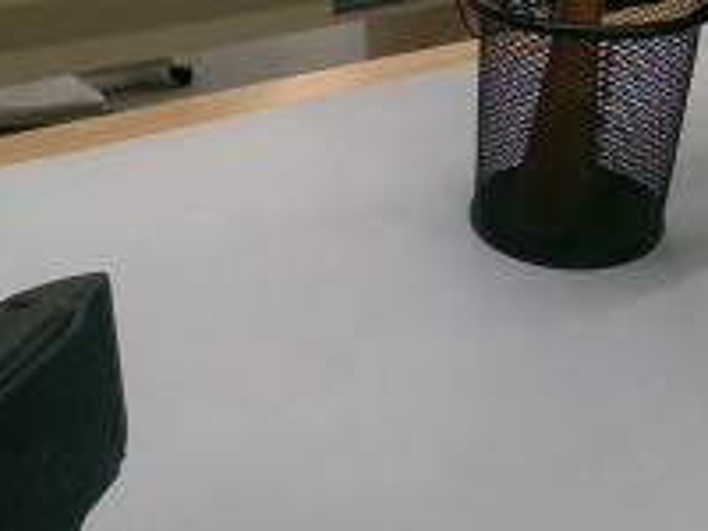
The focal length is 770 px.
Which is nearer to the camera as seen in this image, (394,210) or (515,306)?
(515,306)

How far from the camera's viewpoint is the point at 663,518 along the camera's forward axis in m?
0.20

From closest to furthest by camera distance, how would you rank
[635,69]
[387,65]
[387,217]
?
1. [635,69]
2. [387,217]
3. [387,65]

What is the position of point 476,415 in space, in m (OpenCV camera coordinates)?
(0.038, 0.046, 0.236)

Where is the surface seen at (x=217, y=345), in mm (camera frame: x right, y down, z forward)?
(-47, 28, 272)

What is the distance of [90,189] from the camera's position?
14.79 inches

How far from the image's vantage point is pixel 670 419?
0.749 ft

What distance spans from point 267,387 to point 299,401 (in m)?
0.01

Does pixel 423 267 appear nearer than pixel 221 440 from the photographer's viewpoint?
No

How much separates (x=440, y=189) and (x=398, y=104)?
0.10 meters

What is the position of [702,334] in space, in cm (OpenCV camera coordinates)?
(12.1, 2.4, 26.0)

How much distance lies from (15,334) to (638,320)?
235mm

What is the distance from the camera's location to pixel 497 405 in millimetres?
239

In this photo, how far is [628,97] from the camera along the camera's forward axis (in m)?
0.26

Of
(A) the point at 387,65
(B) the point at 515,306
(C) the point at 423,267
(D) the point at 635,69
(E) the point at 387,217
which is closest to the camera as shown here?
(D) the point at 635,69

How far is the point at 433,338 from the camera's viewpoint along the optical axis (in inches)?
10.56

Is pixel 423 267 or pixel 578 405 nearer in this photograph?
pixel 578 405

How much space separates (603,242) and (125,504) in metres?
0.19

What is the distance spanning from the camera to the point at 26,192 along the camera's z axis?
376 millimetres

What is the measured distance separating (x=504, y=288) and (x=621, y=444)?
3.29 inches

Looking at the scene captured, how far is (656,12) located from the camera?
29.1cm

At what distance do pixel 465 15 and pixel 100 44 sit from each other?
0.77 meters

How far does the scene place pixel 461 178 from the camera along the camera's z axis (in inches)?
14.43
